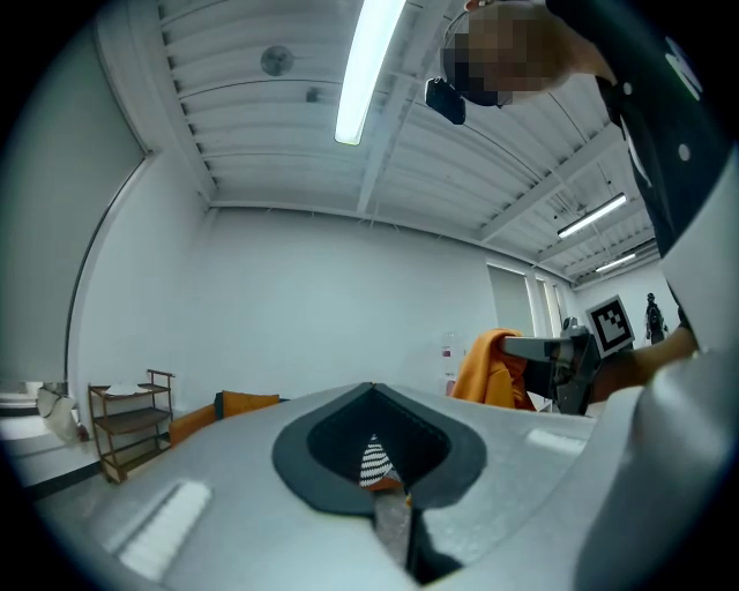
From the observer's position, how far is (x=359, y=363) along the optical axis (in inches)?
62.91

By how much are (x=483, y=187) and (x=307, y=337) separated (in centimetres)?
247.0

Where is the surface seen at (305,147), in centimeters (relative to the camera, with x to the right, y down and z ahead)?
(-59.4, -135.4, 123.3)

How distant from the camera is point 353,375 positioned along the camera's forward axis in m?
1.55

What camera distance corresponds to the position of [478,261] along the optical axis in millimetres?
2420

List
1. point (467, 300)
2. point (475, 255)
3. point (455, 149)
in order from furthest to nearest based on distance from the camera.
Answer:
point (475, 255), point (467, 300), point (455, 149)

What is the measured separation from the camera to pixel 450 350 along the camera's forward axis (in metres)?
1.59

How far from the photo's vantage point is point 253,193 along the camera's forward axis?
62.69 inches

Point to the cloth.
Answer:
(489, 367)

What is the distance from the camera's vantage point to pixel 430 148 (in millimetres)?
1247

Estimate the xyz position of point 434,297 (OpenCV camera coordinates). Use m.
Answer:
(0.760, 0.006, 2.015)

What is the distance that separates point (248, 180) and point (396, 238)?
73.76 inches

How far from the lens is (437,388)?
1709mm

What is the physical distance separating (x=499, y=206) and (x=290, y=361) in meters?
3.00

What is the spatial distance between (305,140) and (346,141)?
1.837 feet

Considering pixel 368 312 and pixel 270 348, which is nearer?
pixel 270 348

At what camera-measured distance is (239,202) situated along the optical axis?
1553mm

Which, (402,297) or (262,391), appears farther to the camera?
(402,297)
